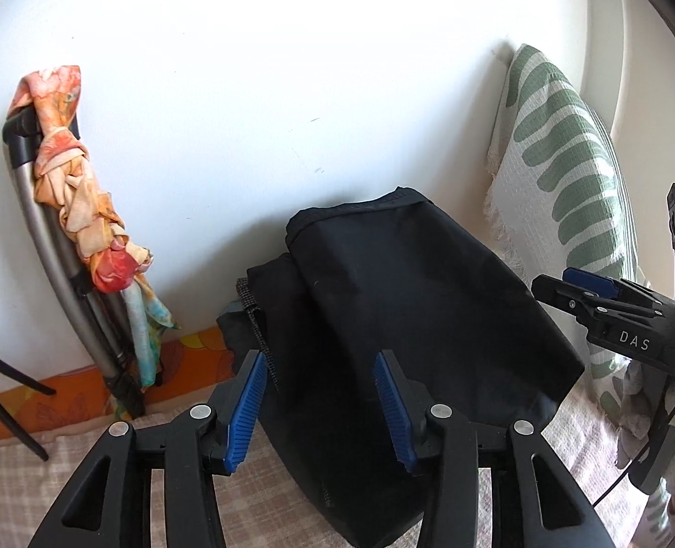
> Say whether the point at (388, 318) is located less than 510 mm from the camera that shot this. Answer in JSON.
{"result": true}
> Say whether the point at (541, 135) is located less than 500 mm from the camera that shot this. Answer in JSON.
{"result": true}
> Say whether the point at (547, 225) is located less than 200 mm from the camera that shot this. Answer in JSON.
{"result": false}
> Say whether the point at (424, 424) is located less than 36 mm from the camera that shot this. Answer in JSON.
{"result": false}
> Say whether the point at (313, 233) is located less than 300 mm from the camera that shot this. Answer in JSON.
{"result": true}
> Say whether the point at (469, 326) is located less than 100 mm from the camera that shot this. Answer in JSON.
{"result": false}
